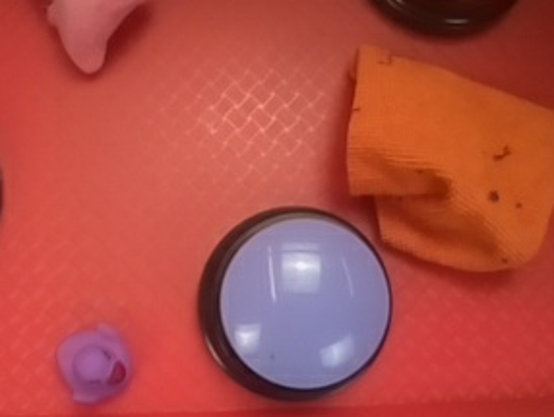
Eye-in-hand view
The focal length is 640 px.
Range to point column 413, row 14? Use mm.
About 313 mm.
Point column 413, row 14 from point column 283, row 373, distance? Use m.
About 0.175 m, straight-line.
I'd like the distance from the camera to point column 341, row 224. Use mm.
Depth: 270 mm.
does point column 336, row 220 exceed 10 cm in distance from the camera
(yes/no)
Yes
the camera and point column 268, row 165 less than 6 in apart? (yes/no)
No
